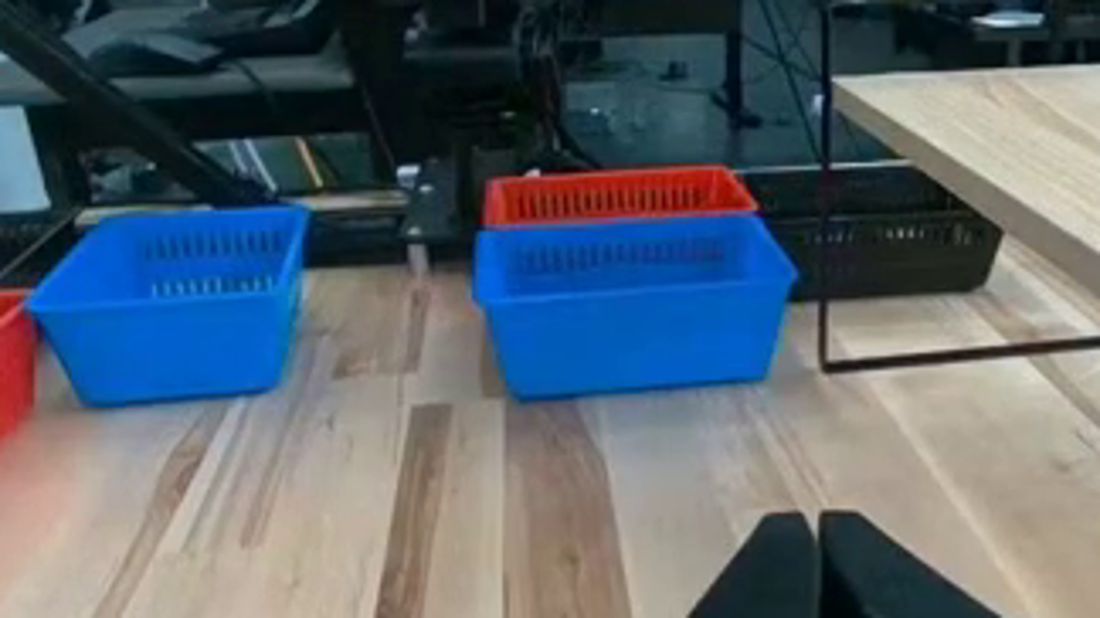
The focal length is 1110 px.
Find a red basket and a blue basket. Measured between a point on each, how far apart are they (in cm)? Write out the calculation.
Red basket: at (677, 191), depth ≈ 69.4 cm
Blue basket: at (633, 303), depth ≈ 52.8 cm
Gap in the image plane ≈ 8.2 cm
Depth gap = 69.4 − 52.8 = 16.6 cm
Total distance = √(gap in the image plane² + depth gap²) = √(8.2² + 16.6²) = 18.5 cm
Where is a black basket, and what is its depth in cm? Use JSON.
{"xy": [918, 242], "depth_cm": 66.4}
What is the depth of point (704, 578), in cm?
40.5
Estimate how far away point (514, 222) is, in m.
0.68
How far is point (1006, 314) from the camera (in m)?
0.64
